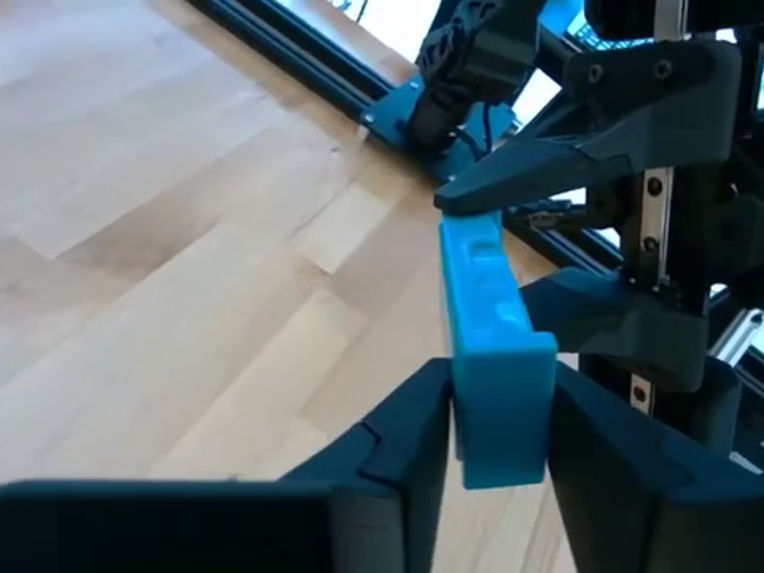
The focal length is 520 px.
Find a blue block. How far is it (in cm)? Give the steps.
Location: (502, 355)
Edges: (452, 353), (555, 344)
Apparent span = √((555 − 452)² + (353 − 344)²) = 103 px
Real span ≈ 1.8 cm
Distance from the camera = focal length × real span ÷ apparent span = 520 × 1.8 ÷ 103 = 9.1 cm
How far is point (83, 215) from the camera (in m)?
0.358
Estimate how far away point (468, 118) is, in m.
0.547
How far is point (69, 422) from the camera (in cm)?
28.6
